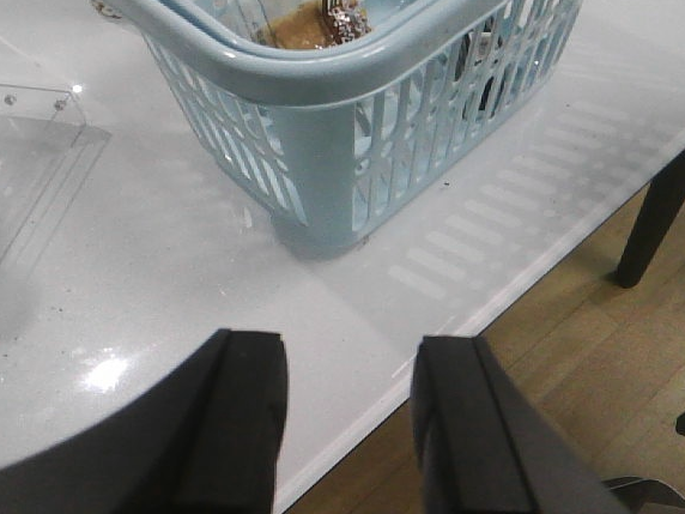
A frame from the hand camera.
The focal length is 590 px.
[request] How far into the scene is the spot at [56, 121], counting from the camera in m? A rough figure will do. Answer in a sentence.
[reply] It's about 0.49 m away.
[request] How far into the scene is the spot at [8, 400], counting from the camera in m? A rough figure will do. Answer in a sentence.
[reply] It's about 0.36 m away.
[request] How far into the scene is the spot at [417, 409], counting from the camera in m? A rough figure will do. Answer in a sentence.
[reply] It's about 0.11 m away.
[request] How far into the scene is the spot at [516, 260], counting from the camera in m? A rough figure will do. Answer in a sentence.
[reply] It's about 0.39 m away.
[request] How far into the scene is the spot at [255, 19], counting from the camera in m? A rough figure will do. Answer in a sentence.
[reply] It's about 0.40 m away.
